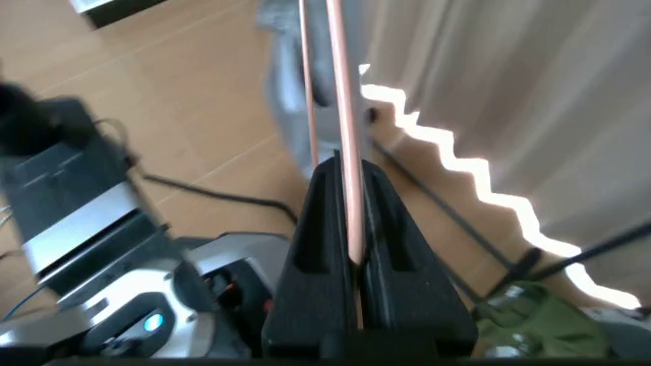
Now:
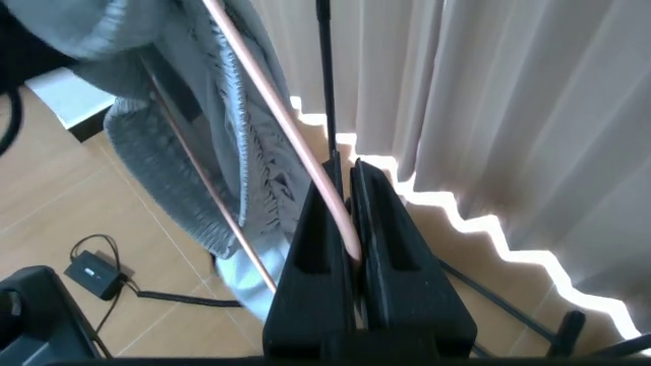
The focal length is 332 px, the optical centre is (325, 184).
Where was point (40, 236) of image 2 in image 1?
hidden
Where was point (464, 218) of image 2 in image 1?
[456, 156]
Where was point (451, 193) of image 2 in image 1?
[450, 132]
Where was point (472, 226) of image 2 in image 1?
[460, 165]
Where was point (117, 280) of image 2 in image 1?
[125, 160]
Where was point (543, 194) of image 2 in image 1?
[534, 139]
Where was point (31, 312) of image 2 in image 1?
[68, 127]
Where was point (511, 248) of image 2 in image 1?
[492, 190]
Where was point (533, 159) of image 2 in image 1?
[532, 101]
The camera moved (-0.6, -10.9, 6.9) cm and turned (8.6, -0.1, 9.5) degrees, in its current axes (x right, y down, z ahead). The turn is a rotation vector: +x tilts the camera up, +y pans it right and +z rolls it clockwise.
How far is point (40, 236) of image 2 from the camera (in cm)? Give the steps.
Same point in image 1: hidden, so can't triangulate
Depth by eye ≈ 128.9 cm
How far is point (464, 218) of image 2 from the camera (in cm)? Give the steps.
Same point in image 1: (456, 156)
Lens distortion: small
With the camera's turn undone = (456, 156) rotated by (-8.6, 0.1, -9.5) degrees = (454, 185)
Disparity in y = 185 − 218 = -33 px
Pixels from centre = 185 − 184 = 1 px
Depth = (focal length × move down − pixels from centre × move ahead) ÷ disparity = (332 × (-10.9) − 1 × 6.9) ÷ (-33) = (-3618.8 − 6.9) ÷ (-33) = -3625.7 ÷ (-33) = 109.9 cm
